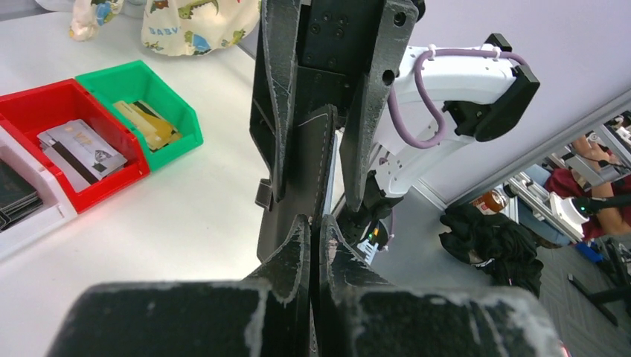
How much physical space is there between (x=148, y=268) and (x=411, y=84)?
0.446 m

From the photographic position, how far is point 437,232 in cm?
89.0

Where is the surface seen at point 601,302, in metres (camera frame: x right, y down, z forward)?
(2.607, 1.141, 2.959)

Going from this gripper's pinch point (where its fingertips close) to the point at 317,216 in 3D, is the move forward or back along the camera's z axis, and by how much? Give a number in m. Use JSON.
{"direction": "back", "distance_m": 0.019}

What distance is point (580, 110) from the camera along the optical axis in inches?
27.63

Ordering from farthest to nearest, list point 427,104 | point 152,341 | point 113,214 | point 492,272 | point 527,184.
point 527,184, point 492,272, point 113,214, point 427,104, point 152,341

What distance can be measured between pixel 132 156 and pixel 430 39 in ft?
2.200

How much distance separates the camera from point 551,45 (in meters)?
0.658

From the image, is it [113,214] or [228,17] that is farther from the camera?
[228,17]

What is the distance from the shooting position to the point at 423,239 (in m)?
0.843

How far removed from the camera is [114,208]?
0.496m

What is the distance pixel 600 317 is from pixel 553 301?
72.9 centimetres

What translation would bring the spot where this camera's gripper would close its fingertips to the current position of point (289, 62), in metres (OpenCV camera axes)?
(-0.015, -0.083, 0.027)

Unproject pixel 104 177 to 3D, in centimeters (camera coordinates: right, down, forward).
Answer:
(-33.3, -0.3, 49.1)

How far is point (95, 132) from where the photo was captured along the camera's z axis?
52.0cm

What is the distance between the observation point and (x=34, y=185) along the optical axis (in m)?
0.429

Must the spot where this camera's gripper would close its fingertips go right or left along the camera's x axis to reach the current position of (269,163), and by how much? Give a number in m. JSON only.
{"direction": "left", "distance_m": 0.030}

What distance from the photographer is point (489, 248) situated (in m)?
0.848

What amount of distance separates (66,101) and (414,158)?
571mm

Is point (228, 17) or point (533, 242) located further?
point (533, 242)

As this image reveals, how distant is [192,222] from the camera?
54.8 centimetres

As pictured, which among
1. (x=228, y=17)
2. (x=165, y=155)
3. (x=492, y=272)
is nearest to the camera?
(x=165, y=155)

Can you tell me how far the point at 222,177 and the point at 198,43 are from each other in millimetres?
313

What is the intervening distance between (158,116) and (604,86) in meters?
0.904

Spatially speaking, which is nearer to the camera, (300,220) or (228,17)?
(300,220)

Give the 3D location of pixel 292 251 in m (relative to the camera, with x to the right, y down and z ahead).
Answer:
(-0.008, 0.022, 0.097)

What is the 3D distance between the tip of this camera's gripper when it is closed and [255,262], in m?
0.453
